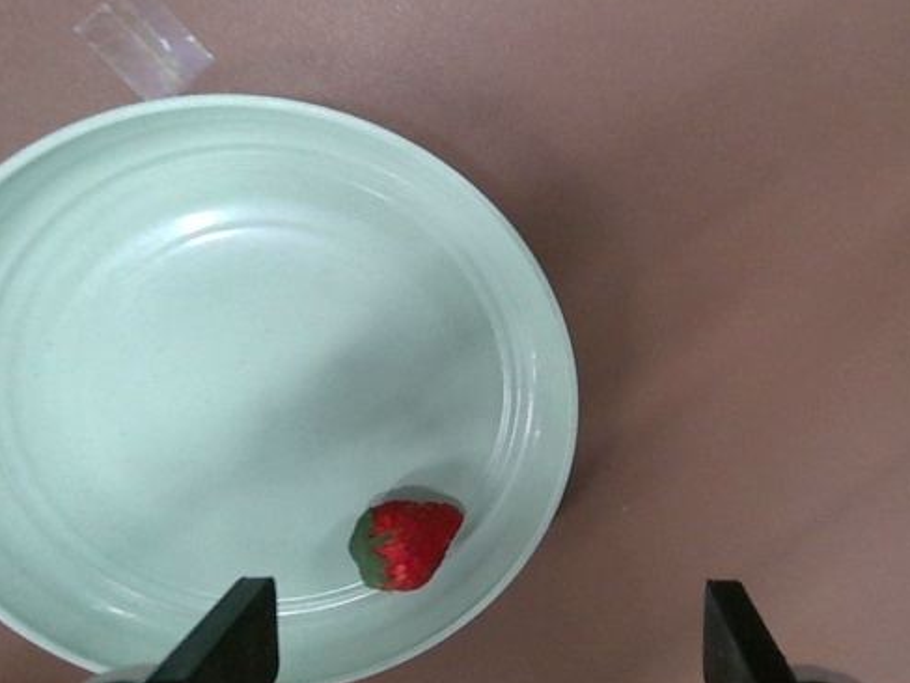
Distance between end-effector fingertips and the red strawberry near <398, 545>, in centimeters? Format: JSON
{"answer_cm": 8.5}

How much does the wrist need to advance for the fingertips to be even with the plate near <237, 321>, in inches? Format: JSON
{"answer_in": 2.8}

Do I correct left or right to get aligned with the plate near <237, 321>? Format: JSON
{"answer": "left"}

